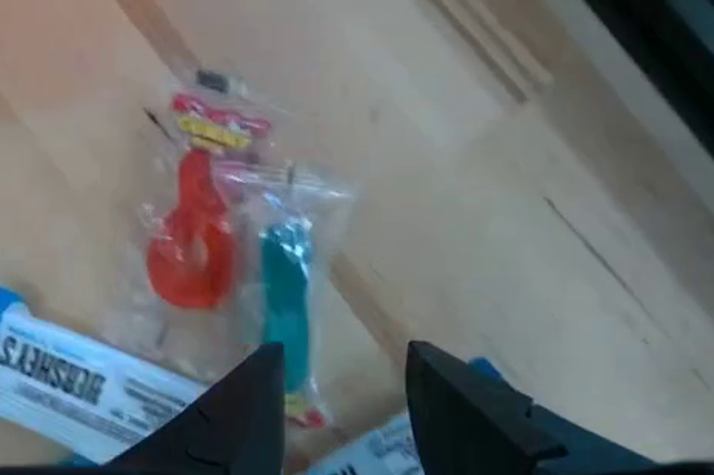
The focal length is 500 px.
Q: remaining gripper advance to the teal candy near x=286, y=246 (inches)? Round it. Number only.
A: 1
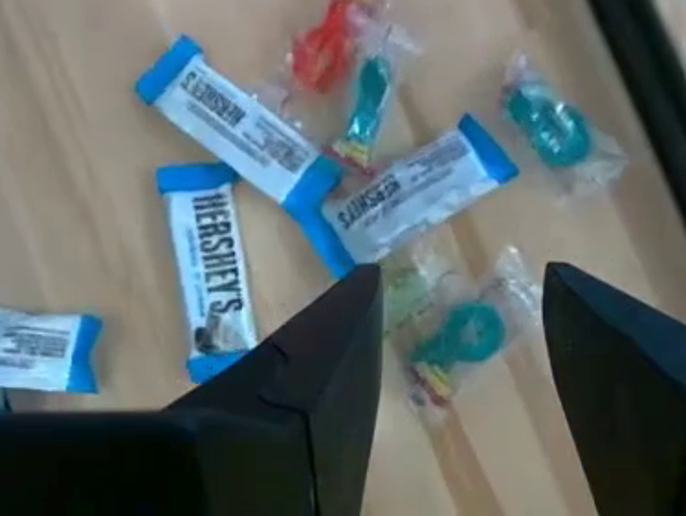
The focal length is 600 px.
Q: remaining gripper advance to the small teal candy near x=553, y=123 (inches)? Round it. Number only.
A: 6
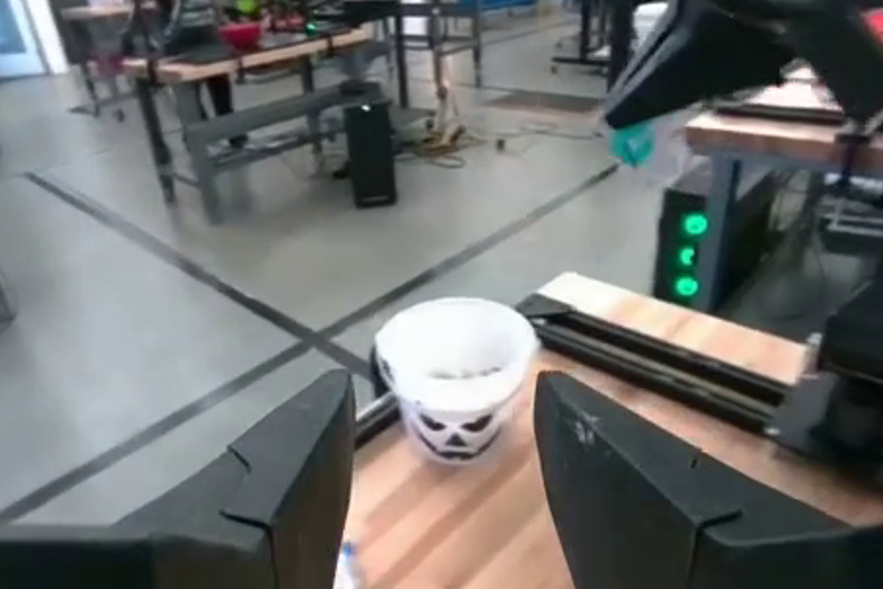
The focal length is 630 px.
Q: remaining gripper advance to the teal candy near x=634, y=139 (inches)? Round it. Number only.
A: 10
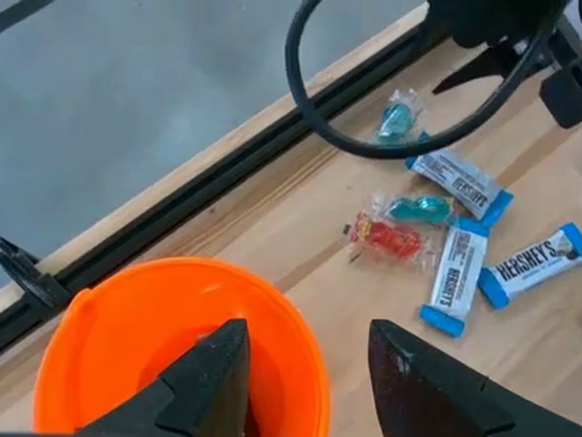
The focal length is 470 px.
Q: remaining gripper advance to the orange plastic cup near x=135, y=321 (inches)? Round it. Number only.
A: 6
